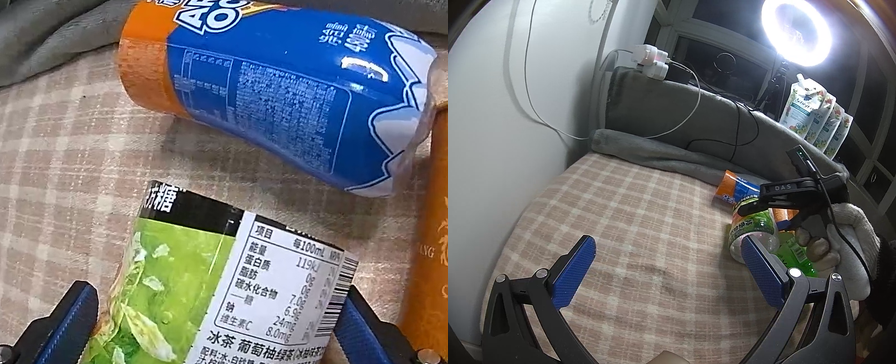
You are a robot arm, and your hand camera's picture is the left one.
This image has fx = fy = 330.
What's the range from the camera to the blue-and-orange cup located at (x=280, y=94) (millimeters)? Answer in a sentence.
The blue-and-orange cup located at (x=280, y=94) appears at a camera distance of 104 millimeters.
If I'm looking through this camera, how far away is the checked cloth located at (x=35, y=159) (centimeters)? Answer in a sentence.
In camera coordinates, the checked cloth located at (x=35, y=159) has a depth of 22.0 centimeters.
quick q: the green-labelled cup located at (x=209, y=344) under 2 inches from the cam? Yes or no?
No
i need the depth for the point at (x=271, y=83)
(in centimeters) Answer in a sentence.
The distance between the lens and the point at (x=271, y=83) is 10.4 centimeters.
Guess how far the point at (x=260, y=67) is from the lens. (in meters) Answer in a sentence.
The point at (x=260, y=67) sits 0.105 meters from the camera.
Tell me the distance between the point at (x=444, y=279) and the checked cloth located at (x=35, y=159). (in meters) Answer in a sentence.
The Euclidean distance from the point at (x=444, y=279) to the checked cloth located at (x=35, y=159) measures 0.253 meters.
